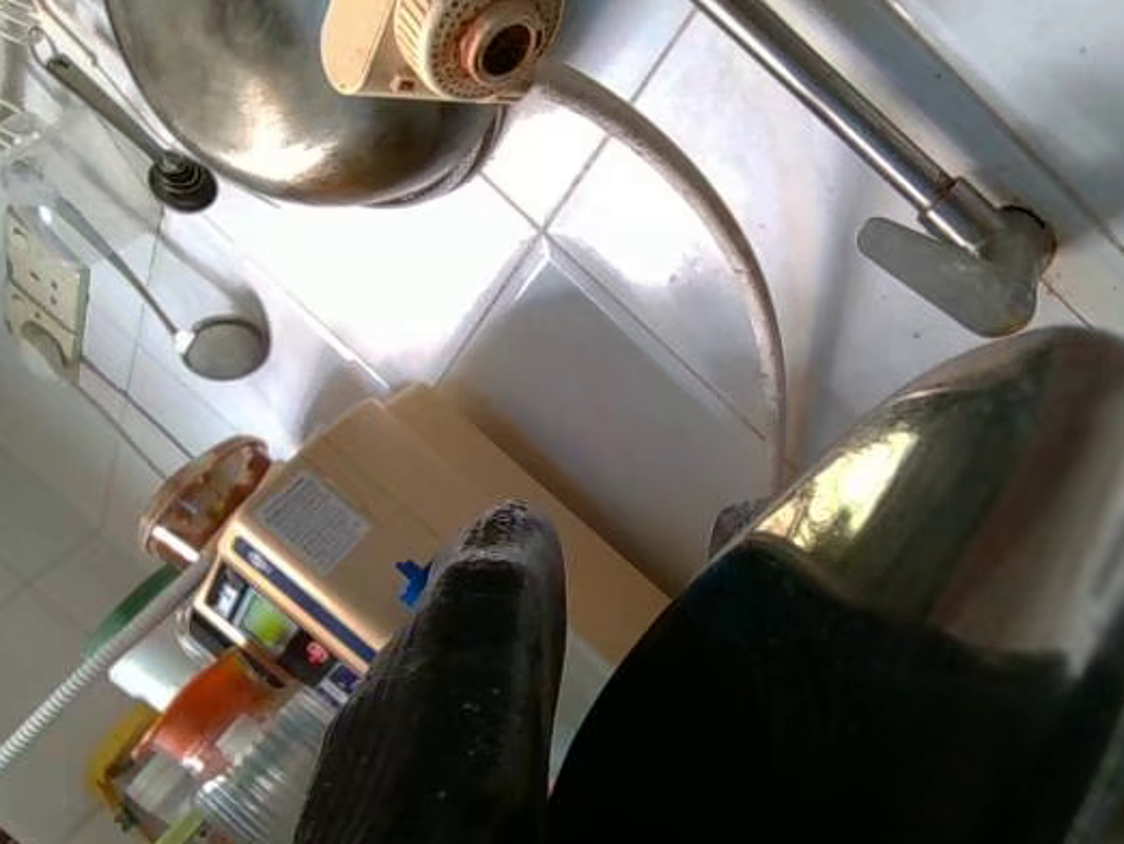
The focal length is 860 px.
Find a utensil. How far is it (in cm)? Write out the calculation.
Position in the image: (179, 181)
Edge pixels: (41, 66), (208, 205)
Size in pixels = √((208 - 41)² + (205 - 66)²) = 217 px
Actual size ≈ 14.0 cm
Depth = focal length · actual size / size in pixels = 860 · 14.0 / 217 = 55.5 cm
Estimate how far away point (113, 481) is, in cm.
93.4
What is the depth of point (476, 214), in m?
0.484
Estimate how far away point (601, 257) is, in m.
0.455
